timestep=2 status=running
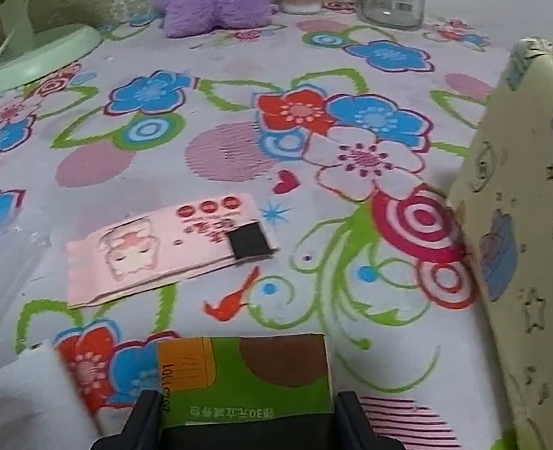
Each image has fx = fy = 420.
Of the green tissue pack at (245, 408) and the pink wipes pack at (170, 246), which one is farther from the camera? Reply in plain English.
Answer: Given the pink wipes pack at (170, 246) and the green tissue pack at (245, 408), the farther one from the lens is the pink wipes pack.
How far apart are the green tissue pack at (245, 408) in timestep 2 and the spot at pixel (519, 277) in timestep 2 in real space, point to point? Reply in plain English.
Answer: Measured point to point, the green tissue pack at (245, 408) in timestep 2 and the spot at pixel (519, 277) in timestep 2 are 9.8 cm apart.
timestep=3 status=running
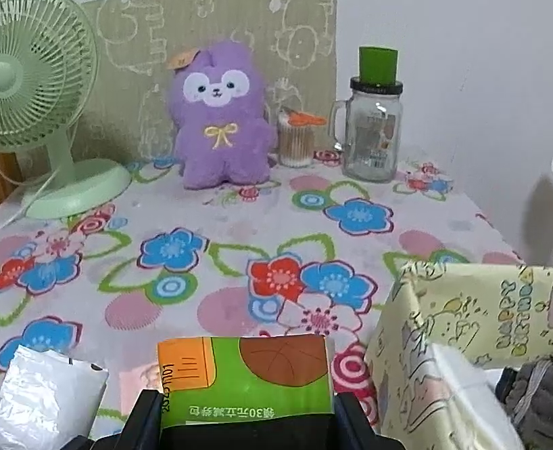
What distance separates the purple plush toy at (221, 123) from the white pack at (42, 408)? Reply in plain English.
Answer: The purple plush toy at (221, 123) and the white pack at (42, 408) are 47.1 cm apart.
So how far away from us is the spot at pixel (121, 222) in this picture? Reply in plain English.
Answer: From the viewpoint of this photo, the spot at pixel (121, 222) is 48.7 cm away.
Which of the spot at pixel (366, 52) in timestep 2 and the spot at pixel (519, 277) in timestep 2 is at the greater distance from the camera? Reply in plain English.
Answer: For the spot at pixel (366, 52) in timestep 2 versus the spot at pixel (519, 277) in timestep 2, the deeper object is the spot at pixel (366, 52) in timestep 2.
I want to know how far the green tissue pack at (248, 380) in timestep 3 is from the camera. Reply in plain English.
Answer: By my estimate, the green tissue pack at (248, 380) in timestep 3 is 10.8 cm from the camera.
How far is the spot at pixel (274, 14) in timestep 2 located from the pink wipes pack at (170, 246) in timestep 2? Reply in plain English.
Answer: The straight-line distance between the spot at pixel (274, 14) in timestep 2 and the pink wipes pack at (170, 246) in timestep 2 is 41.4 cm.
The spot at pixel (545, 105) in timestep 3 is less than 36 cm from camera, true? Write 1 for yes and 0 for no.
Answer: 0
